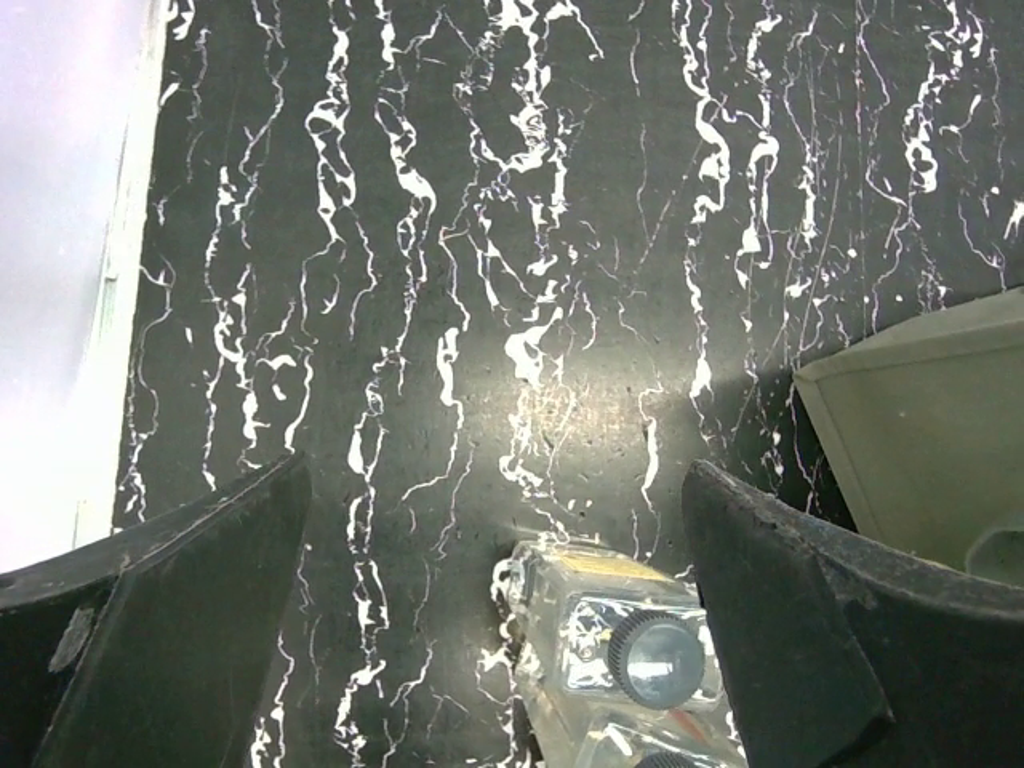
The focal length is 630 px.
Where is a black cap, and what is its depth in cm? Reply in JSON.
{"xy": [656, 656], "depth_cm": 23.7}
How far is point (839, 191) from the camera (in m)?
0.470
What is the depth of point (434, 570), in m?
0.406
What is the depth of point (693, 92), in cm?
46.6
